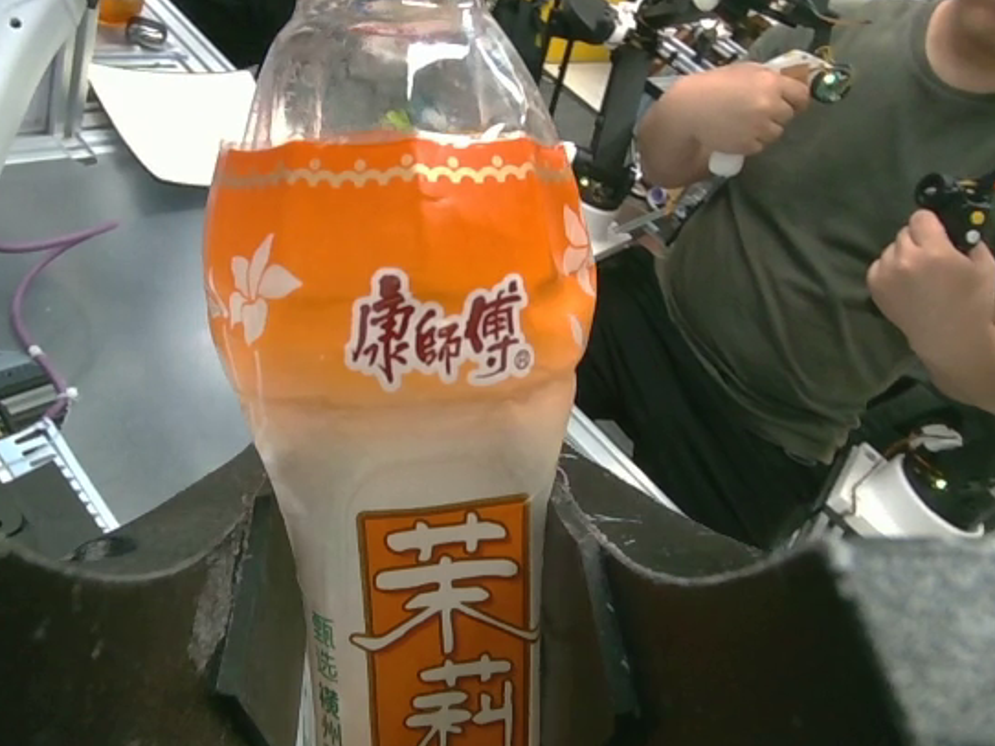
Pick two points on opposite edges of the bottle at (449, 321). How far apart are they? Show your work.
Physical size ≈ 5.0 cm
Opposite edges: (212, 321), (590, 321)
Size in the image = 590 − 212 = 378 px
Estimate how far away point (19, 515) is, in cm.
45.5
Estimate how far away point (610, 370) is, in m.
1.001
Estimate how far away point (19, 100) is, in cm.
39.4
